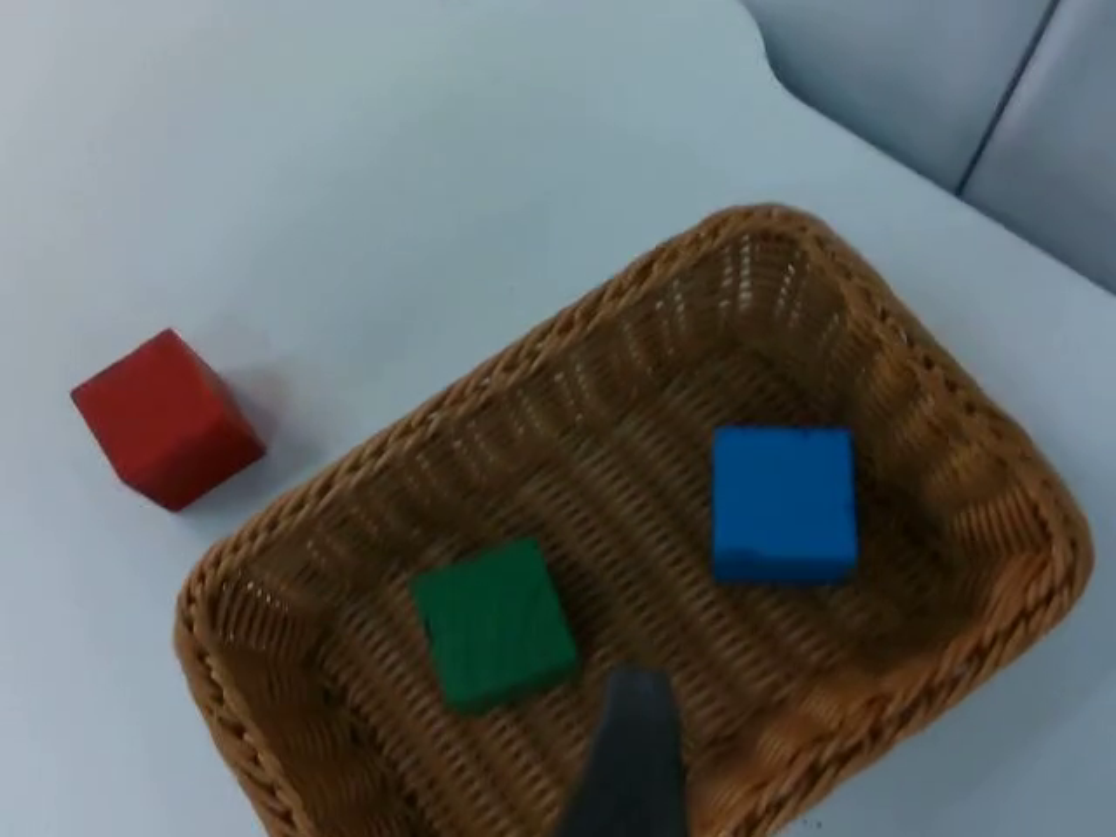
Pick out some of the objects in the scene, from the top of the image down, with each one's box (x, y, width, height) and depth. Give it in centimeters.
brown wicker basket: [176, 206, 916, 631], 42.5 cm
red cube: [71, 330, 194, 181], 42.7 cm
blue cube: [711, 427, 147, 157], 38.2 cm
green cube: [410, 541, 167, 172], 37.6 cm

